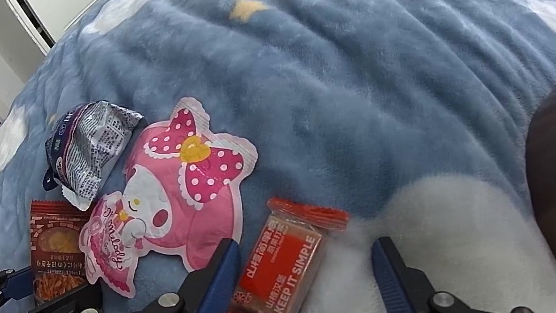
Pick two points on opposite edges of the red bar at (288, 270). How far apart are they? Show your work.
Actual size ~ 2.6 cm
Edges: (250, 255), (313, 281)
Apparent size = sqrt((313 - 250)**2 + (281 - 255)**2) = 68 px
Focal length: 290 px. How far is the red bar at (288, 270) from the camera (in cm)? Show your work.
Depth = focal length * actual size / apparent size = 290 * 2.6 / 68 = 11.1 cm
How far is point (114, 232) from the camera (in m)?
0.123
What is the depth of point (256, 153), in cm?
13.7
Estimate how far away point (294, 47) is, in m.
0.168
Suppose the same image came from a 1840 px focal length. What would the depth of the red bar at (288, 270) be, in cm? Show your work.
Depth = focal length * actual size / apparent size = 1840 * 2.6 / 68 = 70.4 cm
